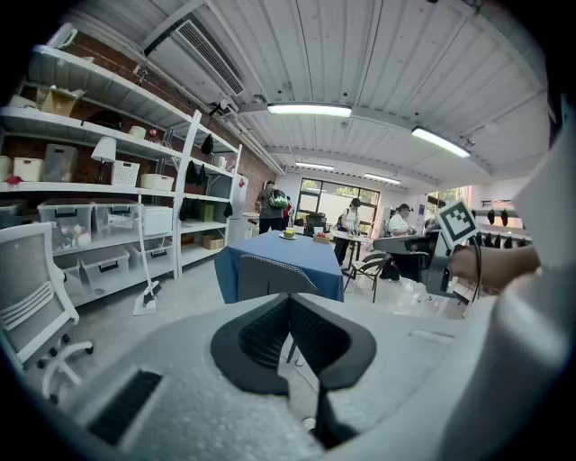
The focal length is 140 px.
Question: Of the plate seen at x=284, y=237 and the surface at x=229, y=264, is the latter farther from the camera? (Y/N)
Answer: N

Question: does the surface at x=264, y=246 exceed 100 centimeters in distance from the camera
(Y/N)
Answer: N

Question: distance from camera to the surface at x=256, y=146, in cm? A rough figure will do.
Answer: The surface at x=256, y=146 sits about 317 centimeters away.

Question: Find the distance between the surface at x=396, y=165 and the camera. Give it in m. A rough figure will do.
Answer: Maybe 3.13 meters.

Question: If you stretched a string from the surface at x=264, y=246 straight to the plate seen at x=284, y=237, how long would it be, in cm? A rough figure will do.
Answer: It comes to 34 centimeters.

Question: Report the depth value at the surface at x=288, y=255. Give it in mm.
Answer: It's 742 millimeters away.

